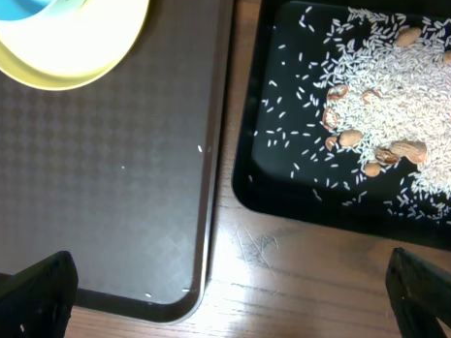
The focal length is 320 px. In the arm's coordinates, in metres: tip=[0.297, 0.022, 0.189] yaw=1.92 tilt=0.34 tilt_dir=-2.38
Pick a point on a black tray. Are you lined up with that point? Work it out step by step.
Black tray: at (278, 196)
Going straight down, the gripper lands at: (256, 175)
Offset right in the image ≈ 0.022 m
Offset up in the image ≈ -0.019 m
Image right, in the arm's axes = (cos(yaw), sin(yaw)) = (cos(1.92), sin(1.92)) = (-0.342, 0.940)
Image up, in the arm's axes = (-sin(yaw), cos(yaw)) = (-0.940, -0.342)
Move = offset right × image right + offset up × image up = 0.022 × (-0.342, 0.940) + (-0.019) × (-0.940, -0.342) = (0.010, 0.027) m
New position = tip + move = (0.297, 0.022) + (0.010, 0.027) = (0.307, 0.049) m
Distance to move = √(0.010² + 0.027²) = 0.029 m
Lined up (within 0.02 m)? 0.029 ≥ 0.02, so no
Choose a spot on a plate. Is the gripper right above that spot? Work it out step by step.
Plate: at (54, 51)
Going straight down, the gripper lands at: (256, 175)
Offset right in the image ≈ -0.194 m
Offset up in the image ≈ 0.114 m
Image right, in the arm's axes = (cos(yaw), sin(yaw)) = (cos(1.92), sin(1.92)) = (-0.342, 0.940)
Image up, in the arm's axes = (-sin(yaw), cos(yaw)) = (-0.940, -0.342)
Move = offset right × image right + offset up × image up = -0.194 × (-0.342, 0.940) + 0.114 × (-0.940, -0.342) = (-0.041, -0.221) m
New position = tip + move = (0.297, 0.022) + (-0.041, -0.221) = (0.256, -0.199) m
Distance to move = √((-0.041)² + (-0.221)²) = 0.225 m
Lined up (within 0.02 m)? 0.225 ≥ 0.02, so no
